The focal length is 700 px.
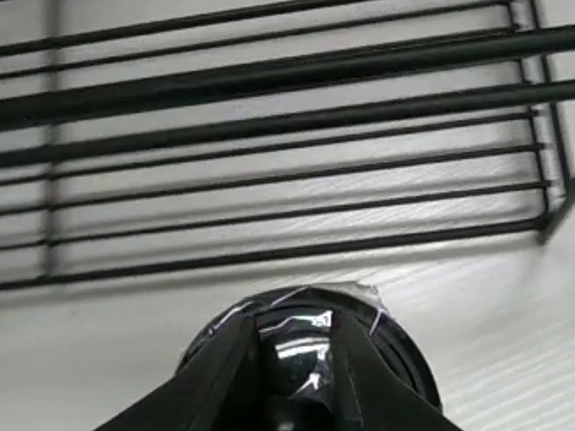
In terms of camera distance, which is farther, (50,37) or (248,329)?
(50,37)

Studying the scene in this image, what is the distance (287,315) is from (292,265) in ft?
0.48

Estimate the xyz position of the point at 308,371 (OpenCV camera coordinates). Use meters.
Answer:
(0.005, 0.034, 0.152)

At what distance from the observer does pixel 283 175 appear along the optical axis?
0.32 m

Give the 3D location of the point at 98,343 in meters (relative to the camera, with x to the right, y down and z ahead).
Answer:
(-0.083, 0.057, 0.310)

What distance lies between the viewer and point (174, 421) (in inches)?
3.45

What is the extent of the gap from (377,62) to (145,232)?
0.652ft

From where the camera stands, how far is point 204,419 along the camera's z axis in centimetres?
8.8

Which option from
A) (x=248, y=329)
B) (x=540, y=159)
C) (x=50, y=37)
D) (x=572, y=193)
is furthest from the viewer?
(x=50, y=37)

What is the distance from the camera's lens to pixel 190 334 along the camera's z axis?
0.30 metres

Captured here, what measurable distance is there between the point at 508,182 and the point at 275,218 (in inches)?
4.09

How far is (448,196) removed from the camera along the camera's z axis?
1.000 feet

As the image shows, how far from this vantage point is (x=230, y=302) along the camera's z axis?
30.6cm

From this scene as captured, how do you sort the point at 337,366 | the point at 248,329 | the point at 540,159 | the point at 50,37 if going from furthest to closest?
the point at 50,37
the point at 540,159
the point at 248,329
the point at 337,366

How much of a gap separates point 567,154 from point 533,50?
16.9 centimetres

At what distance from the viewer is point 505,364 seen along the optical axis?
0.28m

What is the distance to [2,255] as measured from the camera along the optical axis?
32.9cm

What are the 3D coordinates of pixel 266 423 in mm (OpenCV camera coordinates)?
(-4, 40, 134)

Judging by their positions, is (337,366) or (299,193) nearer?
(337,366)

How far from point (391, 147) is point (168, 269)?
0.11 m

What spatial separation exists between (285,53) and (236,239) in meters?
0.09

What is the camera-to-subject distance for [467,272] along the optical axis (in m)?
0.29

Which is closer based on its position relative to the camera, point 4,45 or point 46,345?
point 46,345
